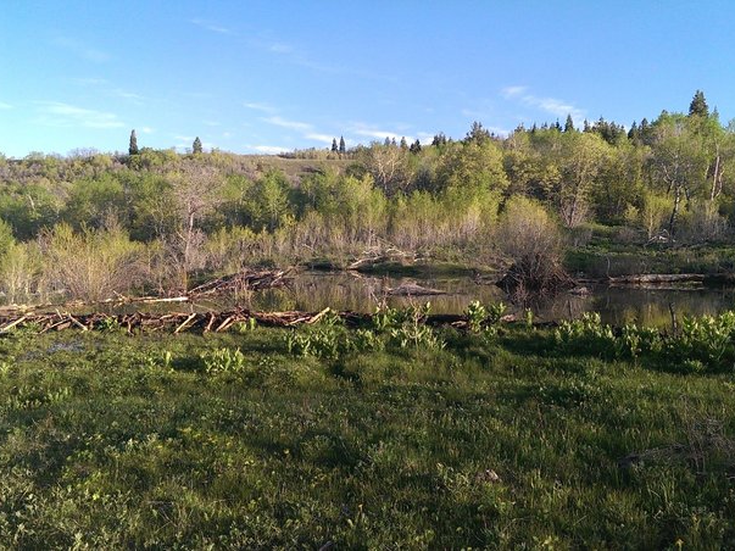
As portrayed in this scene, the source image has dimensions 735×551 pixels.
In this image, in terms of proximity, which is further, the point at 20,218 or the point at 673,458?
the point at 20,218

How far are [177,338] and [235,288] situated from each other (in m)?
13.8

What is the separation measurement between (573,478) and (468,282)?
33785 millimetres

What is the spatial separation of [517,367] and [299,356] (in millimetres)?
5128

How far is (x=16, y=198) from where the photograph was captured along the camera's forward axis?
8076 cm

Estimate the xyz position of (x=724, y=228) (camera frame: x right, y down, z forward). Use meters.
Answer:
(32.62, -4.28, 49.19)

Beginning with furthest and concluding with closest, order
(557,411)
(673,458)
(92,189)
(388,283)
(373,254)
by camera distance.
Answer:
(92,189) > (373,254) > (388,283) > (557,411) > (673,458)

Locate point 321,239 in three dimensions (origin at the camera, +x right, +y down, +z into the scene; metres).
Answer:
(-4.70, -3.66, 55.76)

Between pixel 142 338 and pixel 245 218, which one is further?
pixel 245 218

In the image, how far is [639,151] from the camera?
7343cm

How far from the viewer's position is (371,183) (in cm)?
7175

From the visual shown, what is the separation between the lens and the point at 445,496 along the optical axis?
4.63m

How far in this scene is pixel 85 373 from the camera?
12.4 metres

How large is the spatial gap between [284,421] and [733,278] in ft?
115

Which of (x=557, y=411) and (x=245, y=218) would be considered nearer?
(x=557, y=411)

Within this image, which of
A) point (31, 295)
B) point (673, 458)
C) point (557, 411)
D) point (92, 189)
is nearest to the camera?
point (673, 458)

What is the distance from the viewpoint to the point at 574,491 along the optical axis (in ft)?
15.4

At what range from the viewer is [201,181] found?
5140 centimetres

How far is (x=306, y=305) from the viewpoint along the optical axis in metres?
27.3

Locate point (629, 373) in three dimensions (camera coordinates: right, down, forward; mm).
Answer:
(4975, 1862, 10257)

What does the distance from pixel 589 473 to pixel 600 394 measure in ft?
9.77

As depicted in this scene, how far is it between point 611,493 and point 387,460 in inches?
80.3

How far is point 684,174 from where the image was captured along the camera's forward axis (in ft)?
197
